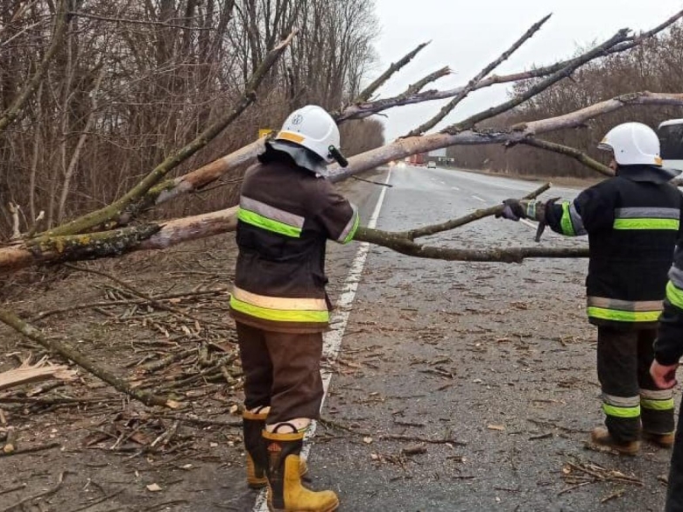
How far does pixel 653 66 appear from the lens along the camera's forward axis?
3521 cm

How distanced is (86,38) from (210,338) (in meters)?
3.94

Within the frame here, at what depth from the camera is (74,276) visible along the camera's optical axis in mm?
8036

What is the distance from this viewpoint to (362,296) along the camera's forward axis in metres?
7.59

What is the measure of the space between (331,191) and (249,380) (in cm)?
104

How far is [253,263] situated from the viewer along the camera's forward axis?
309cm

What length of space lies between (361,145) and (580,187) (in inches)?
543

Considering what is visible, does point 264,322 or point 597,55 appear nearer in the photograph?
point 264,322

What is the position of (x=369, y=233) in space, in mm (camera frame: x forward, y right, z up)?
(3998, 179, 141)

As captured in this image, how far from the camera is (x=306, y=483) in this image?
10.9 ft

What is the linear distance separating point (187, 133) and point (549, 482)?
24.7 feet

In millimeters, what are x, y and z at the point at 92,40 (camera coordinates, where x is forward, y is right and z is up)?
(7133, -2631, 2289)

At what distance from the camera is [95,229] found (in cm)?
406

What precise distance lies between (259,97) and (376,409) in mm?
9765

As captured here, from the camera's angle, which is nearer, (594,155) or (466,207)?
(466,207)

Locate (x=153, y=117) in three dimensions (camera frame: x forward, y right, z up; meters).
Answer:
(9.01, -2.53, 1.87)

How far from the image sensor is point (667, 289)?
7.41 ft

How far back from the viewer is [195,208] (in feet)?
38.3

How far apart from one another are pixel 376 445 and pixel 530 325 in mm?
3054

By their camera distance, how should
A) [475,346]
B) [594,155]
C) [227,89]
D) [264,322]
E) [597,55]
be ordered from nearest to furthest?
[264,322]
[597,55]
[475,346]
[227,89]
[594,155]

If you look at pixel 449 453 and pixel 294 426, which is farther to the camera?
pixel 449 453

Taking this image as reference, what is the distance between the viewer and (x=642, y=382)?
3.71 meters

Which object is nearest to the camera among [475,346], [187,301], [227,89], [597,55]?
[597,55]
